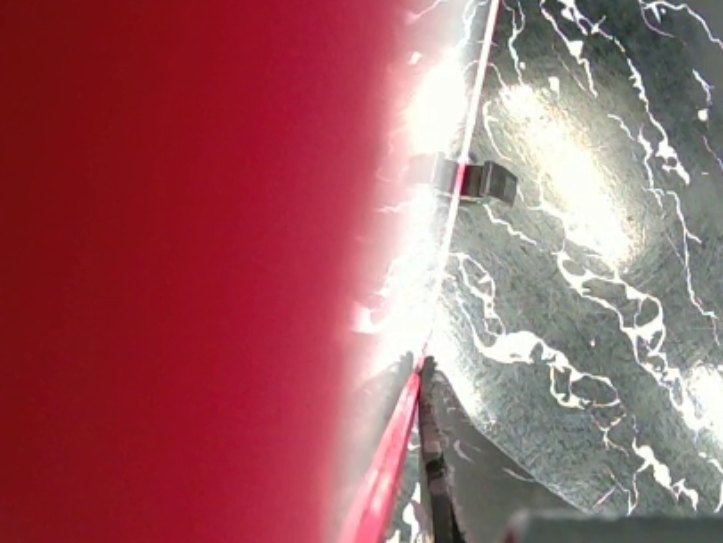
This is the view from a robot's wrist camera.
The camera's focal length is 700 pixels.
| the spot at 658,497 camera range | 34.5 cm |
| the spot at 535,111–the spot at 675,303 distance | 12.4 cm |
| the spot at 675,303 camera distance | 34.3 cm |
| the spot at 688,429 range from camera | 34.9 cm |
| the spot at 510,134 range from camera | 30.9 cm |
